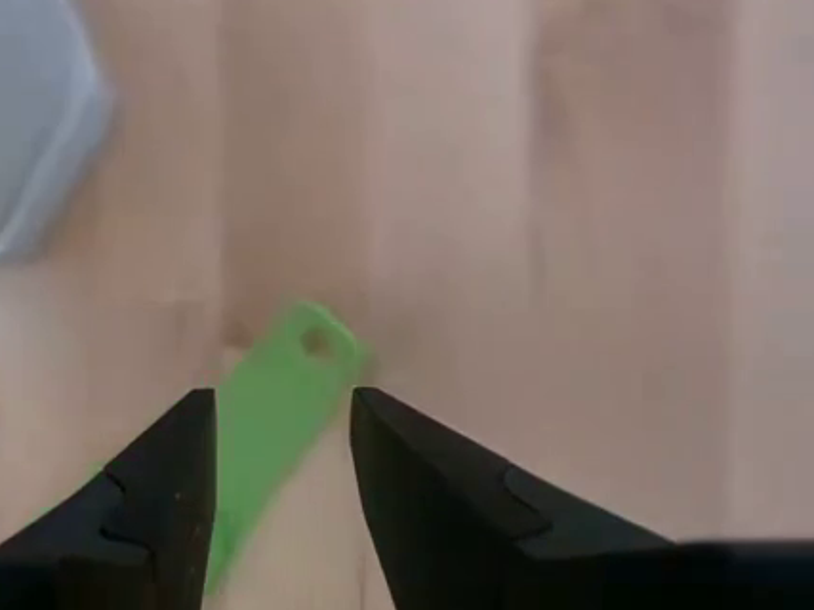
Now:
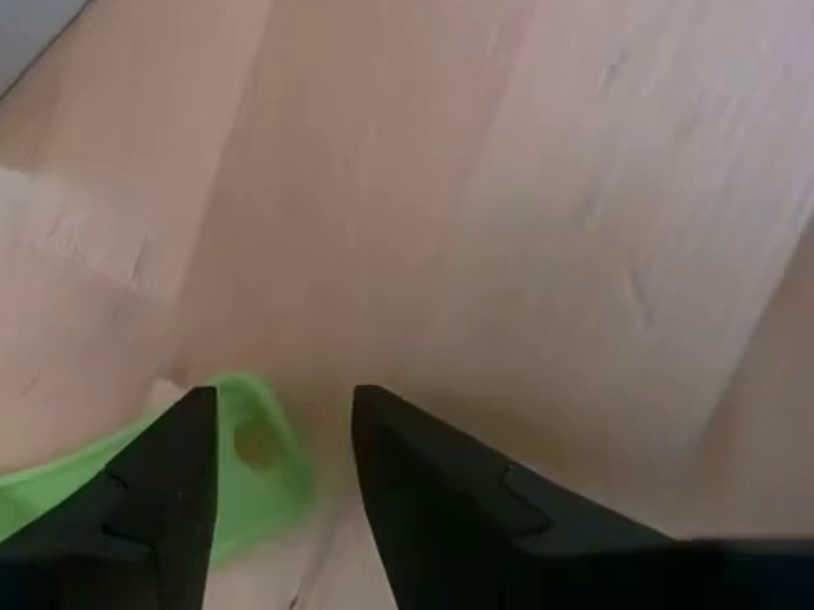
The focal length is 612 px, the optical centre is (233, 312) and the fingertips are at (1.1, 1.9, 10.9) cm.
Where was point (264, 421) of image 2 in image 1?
[320, 326]
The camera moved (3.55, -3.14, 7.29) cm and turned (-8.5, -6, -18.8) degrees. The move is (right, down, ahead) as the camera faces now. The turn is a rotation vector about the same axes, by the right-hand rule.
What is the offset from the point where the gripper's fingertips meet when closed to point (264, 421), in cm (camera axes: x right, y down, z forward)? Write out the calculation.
Same point in image 1: (320, 326)
Lens distortion: small
Corrected for the turn = (320, 326) rotated by (8.5, 6, 18.8) degrees = (392, 274)
Shift in y = 274 - 421 = -147 px
Pixels from centre = 274 - 312 = -38 px
Depth = (focal length × move down - pixels from centre × move ahead) / shift = (612 × (-3.14) - (-38) × 7.29) / (-147) = (-1921.68 - (-277.02)) / (-147) = -1644.66 / (-147) = 11.2 cm
Right of the camera = (x - centre x) × depth / focal length = (264 - 233) × 11.2 / 612 = 0.6 cm
Down from the camera = (y - centre y) × depth / focal length = (421 - 312) × 11.2 / 612 = 2.0 cm
Offset = (right, down, depth) - fingertips = (0.6, 2.0, 11.2) - (1.1, 1.9, 10.9) = (-0.5, 0.1, 0.3) cm
If I closed now, would that point be between the fingertips? yes
